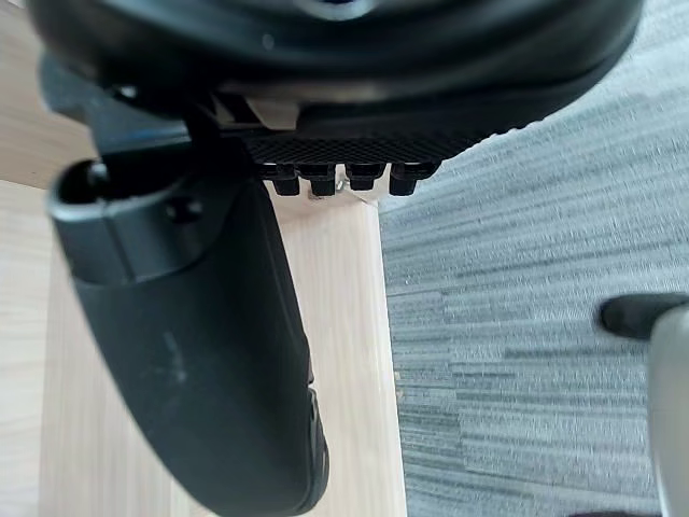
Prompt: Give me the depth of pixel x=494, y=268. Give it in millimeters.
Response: 579 millimeters, roughly.

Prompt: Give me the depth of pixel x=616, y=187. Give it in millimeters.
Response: 498 millimeters, roughly.

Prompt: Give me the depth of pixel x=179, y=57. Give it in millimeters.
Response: 43 millimeters, roughly.

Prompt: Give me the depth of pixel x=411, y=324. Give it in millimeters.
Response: 650 millimeters, roughly.

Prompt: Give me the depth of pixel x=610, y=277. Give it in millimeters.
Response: 490 millimeters, roughly.

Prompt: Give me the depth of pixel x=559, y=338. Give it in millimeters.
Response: 516 millimeters, roughly.

